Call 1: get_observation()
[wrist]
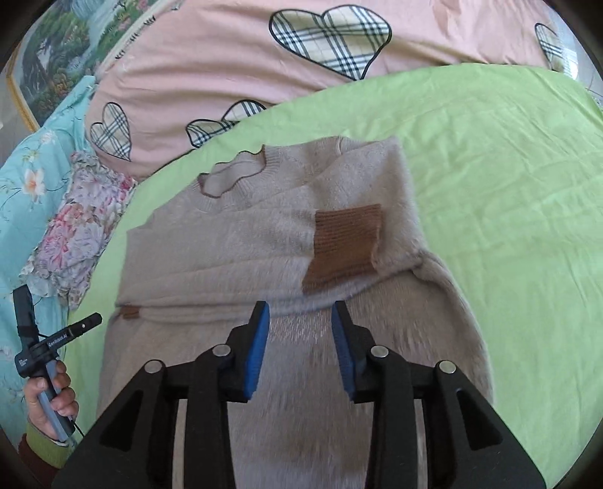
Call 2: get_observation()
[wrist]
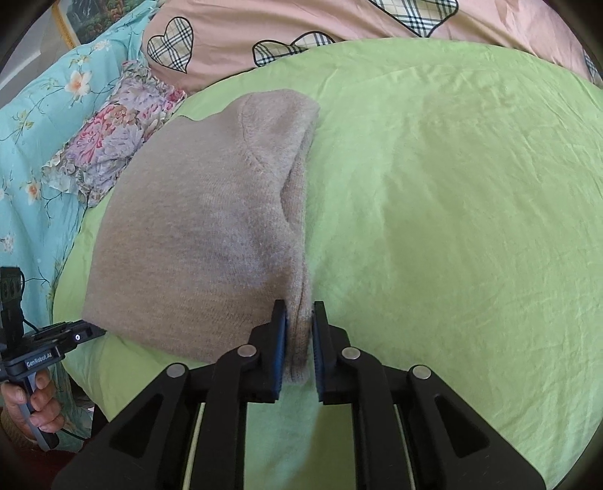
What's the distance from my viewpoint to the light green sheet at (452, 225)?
0.122 m

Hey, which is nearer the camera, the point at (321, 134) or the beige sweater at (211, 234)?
the beige sweater at (211, 234)

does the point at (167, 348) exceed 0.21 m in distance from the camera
no

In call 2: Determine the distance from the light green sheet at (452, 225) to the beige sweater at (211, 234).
0.149 m

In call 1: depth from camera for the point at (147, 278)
0.283 m

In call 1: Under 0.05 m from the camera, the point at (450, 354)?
no

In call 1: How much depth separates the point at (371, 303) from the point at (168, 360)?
0.038 m

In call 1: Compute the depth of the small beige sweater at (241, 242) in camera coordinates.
0.243 m

